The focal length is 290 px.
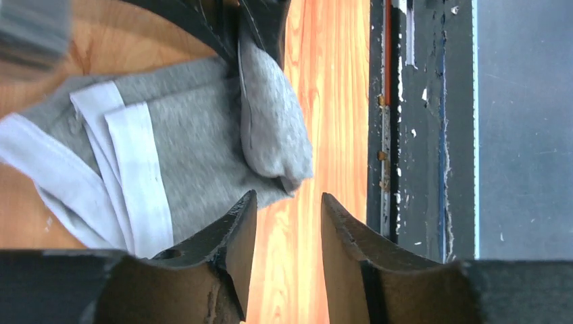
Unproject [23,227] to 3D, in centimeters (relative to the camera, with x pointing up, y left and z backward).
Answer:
(-3.0, 12.9, -13.9)

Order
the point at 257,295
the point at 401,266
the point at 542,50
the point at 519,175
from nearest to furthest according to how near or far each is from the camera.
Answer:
the point at 401,266 → the point at 257,295 → the point at 519,175 → the point at 542,50

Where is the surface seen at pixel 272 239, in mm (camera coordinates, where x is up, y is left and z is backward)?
(-52, 13, -202)

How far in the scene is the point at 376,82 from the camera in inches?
11.07

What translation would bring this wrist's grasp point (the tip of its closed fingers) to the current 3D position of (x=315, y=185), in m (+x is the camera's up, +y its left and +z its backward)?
(0.002, -0.019, -0.072)

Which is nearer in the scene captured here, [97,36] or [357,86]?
[97,36]

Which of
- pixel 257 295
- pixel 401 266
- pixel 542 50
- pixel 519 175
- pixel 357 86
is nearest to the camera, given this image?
pixel 401 266

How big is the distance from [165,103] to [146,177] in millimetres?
40

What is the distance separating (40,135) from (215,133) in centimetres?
7.9

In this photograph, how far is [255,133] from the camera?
15.1 cm

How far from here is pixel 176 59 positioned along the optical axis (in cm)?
17.5

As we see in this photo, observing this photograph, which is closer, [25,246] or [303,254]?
[25,246]

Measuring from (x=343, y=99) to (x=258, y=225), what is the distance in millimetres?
121

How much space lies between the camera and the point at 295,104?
0.488 feet

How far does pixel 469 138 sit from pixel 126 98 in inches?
12.89

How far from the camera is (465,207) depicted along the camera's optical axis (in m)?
0.309

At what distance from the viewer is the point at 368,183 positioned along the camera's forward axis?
27.3 cm

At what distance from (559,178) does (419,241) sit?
321 millimetres

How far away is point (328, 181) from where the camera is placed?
0.746ft

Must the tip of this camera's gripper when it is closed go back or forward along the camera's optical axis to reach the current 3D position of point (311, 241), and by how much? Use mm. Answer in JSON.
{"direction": "forward", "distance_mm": 68}

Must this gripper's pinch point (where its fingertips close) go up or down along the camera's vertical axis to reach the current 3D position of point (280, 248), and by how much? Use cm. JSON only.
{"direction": "down", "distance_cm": 4.1}

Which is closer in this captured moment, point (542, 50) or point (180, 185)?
point (180, 185)

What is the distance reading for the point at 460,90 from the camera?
314 millimetres

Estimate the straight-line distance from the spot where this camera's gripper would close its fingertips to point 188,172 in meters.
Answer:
0.059

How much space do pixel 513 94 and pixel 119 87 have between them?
0.438 metres

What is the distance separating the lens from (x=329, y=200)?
130 mm

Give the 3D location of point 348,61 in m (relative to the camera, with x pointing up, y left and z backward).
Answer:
(0.086, -0.047, -0.242)
